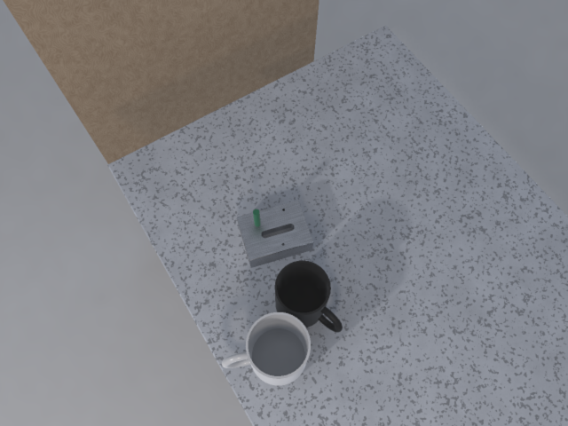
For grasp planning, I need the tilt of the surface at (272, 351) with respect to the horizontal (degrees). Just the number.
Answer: 0
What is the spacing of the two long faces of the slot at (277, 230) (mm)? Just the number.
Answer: 12
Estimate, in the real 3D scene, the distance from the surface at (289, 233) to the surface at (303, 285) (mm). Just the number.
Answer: 82
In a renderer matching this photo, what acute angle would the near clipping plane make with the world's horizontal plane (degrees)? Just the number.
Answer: 24
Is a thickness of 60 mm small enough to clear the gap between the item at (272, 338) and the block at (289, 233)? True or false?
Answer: true
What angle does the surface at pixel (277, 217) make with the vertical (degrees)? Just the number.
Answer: 90
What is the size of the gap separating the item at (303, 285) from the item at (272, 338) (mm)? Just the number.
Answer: 5
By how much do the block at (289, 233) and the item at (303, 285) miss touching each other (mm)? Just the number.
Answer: 38
